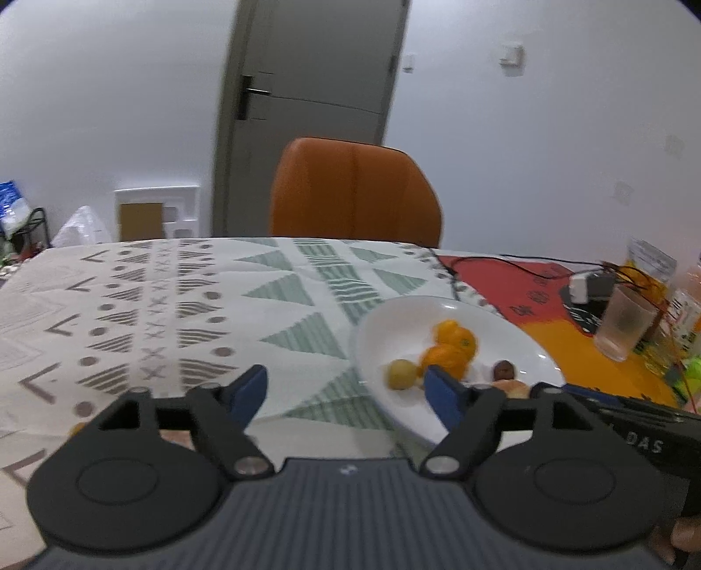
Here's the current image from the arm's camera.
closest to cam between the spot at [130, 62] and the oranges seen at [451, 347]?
The oranges seen at [451, 347]

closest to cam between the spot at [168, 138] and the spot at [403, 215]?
The spot at [403, 215]

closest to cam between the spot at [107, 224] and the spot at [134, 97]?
The spot at [134, 97]

